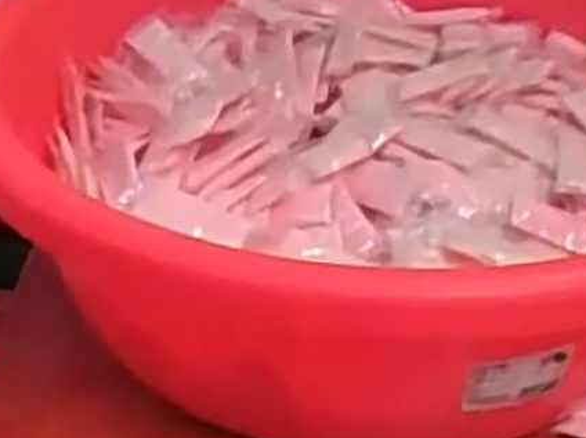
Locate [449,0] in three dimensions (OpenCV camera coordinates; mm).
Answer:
(75, -103, 526)

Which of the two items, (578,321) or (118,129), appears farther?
(118,129)

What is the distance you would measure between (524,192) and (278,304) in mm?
154

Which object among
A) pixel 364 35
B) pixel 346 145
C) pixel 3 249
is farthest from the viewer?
pixel 3 249

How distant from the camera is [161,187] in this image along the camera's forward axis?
16.53 inches

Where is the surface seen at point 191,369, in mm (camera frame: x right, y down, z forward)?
(-35, 52, 372)

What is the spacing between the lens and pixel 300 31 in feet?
1.65

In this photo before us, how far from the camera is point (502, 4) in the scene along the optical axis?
514 mm

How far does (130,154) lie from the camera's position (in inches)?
16.95

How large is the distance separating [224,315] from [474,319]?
0.243 ft

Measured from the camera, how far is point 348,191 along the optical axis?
430 mm

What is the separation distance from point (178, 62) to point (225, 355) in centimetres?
17.6

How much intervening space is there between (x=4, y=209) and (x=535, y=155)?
20.8 cm

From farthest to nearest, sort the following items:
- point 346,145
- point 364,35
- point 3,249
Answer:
point 3,249 > point 364,35 > point 346,145

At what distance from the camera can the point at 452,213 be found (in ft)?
1.38

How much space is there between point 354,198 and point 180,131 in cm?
7.5

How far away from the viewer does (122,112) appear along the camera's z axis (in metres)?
0.45

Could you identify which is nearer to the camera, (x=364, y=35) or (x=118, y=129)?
(x=118, y=129)

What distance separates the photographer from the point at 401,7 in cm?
52.6

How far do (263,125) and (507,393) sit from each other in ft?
0.51

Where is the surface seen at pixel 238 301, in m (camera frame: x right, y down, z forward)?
(-0.016, 0.024, 0.310)

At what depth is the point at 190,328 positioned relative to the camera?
34.4 cm

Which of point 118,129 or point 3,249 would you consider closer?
point 118,129
